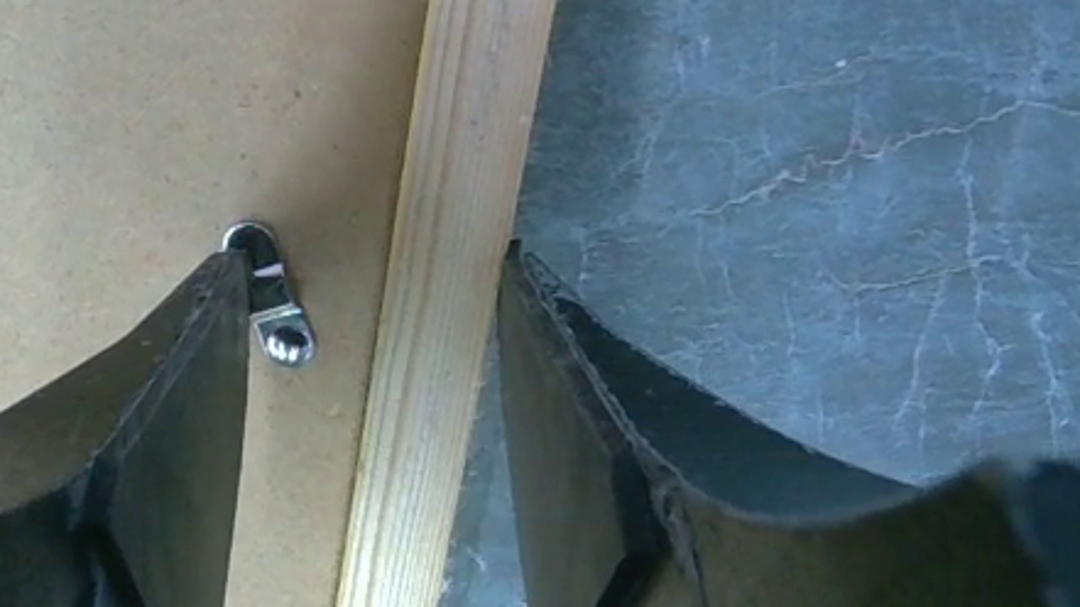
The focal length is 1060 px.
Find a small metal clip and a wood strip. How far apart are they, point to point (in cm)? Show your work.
Small metal clip: pixel (280, 324), depth ≈ 15.9 cm
Wood strip: pixel (380, 605), depth ≈ 16.9 cm
Difference across the image ≈ 4.9 cm
Depth difference = 16.9 − 15.9 = 1.0 cm
Distance = √(difference across the image² + depth difference²) = √(4.9² + 1.0²) = 5.0 cm
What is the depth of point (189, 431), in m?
0.096
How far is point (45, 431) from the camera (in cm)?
8.4
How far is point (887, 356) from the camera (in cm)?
16.6
